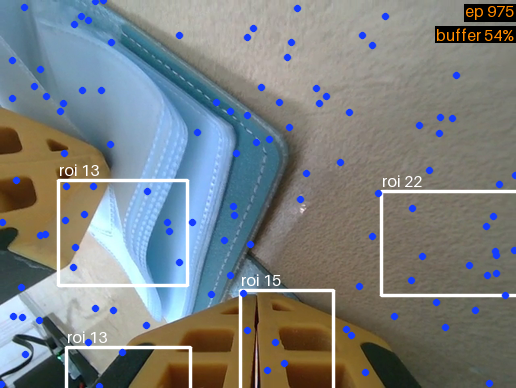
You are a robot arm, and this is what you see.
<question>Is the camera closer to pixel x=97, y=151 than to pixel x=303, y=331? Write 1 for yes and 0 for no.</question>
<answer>0</answer>
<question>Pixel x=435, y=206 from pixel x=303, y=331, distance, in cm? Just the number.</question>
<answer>4.0</answer>
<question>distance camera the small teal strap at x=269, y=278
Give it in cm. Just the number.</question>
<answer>8.9</answer>
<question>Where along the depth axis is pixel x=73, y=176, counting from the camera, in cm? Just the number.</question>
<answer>9.9</answer>
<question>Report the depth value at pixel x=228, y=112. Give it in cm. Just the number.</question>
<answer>7.1</answer>
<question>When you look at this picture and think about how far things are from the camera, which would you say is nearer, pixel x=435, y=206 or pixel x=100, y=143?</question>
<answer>pixel x=435, y=206</answer>
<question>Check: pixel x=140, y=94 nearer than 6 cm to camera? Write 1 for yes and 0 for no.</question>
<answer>0</answer>
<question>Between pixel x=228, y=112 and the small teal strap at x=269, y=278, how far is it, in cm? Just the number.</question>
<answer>4.6</answer>
